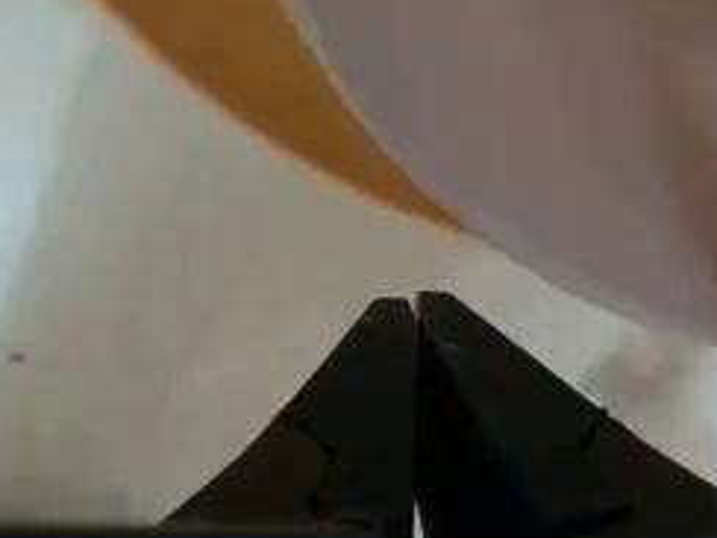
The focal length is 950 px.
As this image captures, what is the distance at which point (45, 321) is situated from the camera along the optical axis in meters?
0.252

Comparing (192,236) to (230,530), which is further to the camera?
(192,236)

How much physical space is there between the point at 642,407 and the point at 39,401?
170 millimetres

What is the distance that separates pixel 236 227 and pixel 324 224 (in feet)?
0.068

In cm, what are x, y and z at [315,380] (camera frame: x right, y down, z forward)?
(-0.4, 1.0, 8.4)

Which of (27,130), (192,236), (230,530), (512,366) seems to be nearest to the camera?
(230,530)

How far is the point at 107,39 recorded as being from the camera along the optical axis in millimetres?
186

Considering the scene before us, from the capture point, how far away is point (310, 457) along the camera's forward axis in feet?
0.228

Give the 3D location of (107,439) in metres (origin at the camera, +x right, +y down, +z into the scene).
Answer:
(-0.076, 0.051, 0.290)

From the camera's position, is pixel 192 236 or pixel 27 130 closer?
pixel 27 130

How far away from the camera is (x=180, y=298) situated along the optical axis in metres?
0.242

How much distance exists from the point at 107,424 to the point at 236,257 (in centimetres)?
8.6

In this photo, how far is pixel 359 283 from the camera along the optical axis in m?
0.236

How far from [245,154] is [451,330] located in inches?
4.73

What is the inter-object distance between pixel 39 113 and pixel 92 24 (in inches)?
1.08

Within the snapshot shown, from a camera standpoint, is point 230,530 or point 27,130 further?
point 27,130

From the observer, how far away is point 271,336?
9.90 inches

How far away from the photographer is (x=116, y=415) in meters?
0.282

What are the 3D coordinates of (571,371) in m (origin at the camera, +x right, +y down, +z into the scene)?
(0.056, 0.027, 0.258)

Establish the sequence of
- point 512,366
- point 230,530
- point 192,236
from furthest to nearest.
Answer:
point 192,236 → point 512,366 → point 230,530

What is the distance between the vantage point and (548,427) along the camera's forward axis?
2.91 inches

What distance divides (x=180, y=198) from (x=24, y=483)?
0.476ft

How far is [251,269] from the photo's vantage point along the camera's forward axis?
0.764 ft
